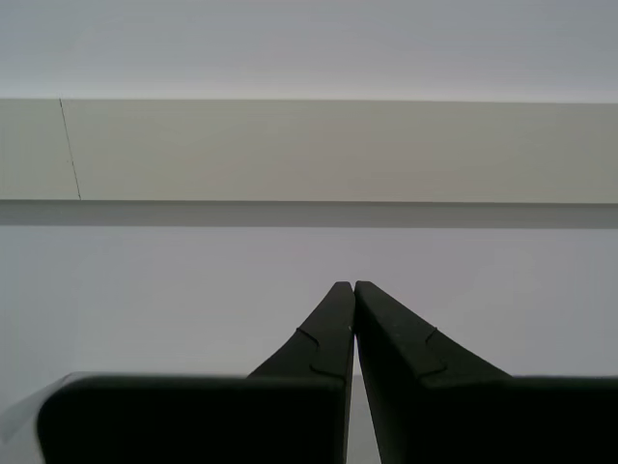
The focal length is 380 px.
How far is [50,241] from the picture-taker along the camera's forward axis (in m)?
0.47

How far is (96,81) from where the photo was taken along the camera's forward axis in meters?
0.41

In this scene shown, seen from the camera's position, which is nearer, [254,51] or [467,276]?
[254,51]

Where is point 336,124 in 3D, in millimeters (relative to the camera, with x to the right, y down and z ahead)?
(21, -116, 394)

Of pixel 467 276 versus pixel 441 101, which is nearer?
pixel 441 101

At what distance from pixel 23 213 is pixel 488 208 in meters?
0.57

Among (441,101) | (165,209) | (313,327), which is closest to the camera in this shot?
(313,327)

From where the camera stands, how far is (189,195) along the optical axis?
42.3cm

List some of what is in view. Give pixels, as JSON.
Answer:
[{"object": "pale band", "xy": [309, 149]}]

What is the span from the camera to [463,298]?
49.3 cm

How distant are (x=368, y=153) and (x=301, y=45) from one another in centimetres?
13.3

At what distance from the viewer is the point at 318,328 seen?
7.4cm

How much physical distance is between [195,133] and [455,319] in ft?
1.29

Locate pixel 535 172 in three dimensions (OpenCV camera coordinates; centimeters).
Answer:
(24.5, -7.0, 42.2)

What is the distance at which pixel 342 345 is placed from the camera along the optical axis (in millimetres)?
66

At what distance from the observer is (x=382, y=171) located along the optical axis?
16.42 inches

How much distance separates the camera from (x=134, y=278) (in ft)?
1.57

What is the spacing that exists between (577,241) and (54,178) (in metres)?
0.63
